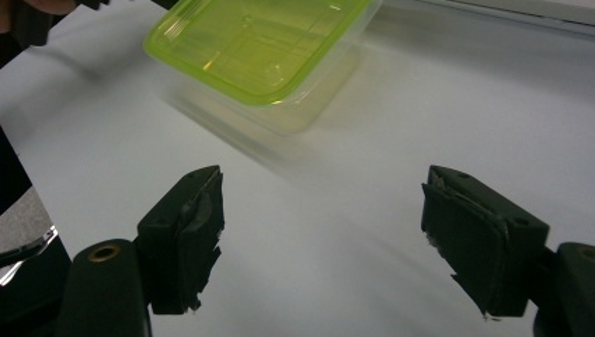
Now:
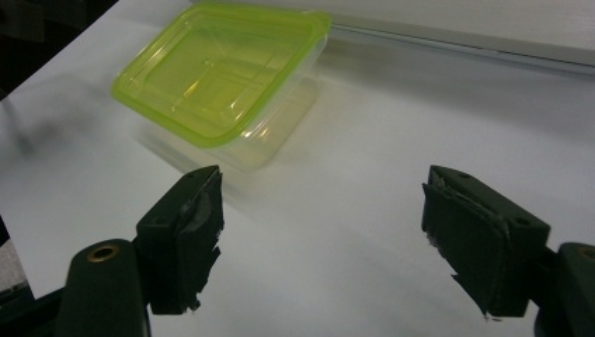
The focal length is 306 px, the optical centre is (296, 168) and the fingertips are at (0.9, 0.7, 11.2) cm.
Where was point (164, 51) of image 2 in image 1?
[198, 7]
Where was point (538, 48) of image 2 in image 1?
out of view
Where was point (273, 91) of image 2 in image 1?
[319, 58]
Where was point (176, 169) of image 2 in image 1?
[206, 130]
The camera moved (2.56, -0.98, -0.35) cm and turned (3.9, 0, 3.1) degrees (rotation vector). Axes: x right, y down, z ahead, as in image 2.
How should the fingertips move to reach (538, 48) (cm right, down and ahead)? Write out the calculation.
Match in image 1: out of view, so can't triangulate
Estimated depth ~ 16.8 cm
Right of the camera = (x - centre x) * depth / focal length = (538 - 296) * 16.8 / 306 = 13.3 cm
Down from the camera = (y - centre y) * depth / focal length = (48 - 168) * 16.8 / 306 = -6.6 cm
From the fingertips = (right, down, depth) - fingertips = (13.3, -6.6, 16.8) - (0.9, 0.7, 11.2) = (12.4, -7.3, 5.6) cm
Would the fingertips close on that exact spot? no
